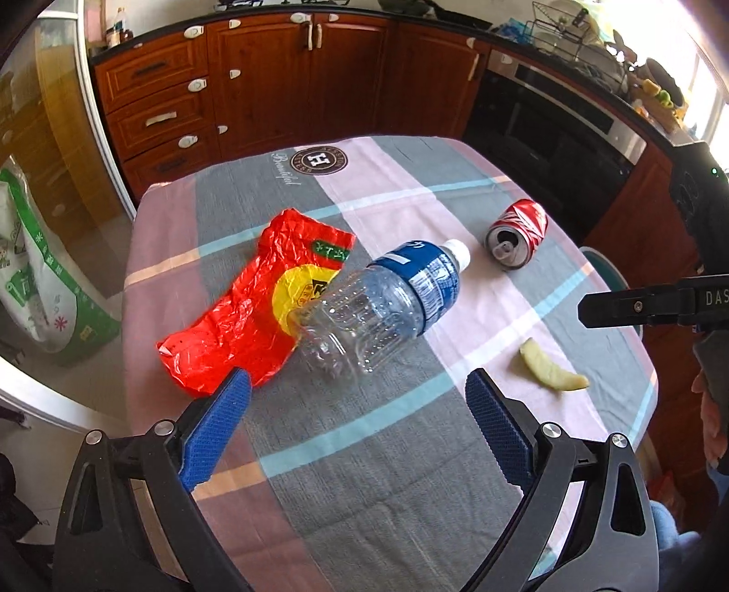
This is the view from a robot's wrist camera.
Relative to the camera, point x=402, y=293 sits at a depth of 17.4 centimetres.
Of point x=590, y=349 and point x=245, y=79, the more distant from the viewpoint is point x=245, y=79.
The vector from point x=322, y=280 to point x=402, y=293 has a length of 8.5 centimetres.
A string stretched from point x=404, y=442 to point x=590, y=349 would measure 24.6 centimetres.
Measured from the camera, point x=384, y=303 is 16.8 centimetres away.
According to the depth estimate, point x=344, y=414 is 18.4 centimetres from the camera.
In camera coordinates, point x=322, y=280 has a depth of 23.5 centimetres.
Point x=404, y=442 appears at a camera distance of 17.6 centimetres.
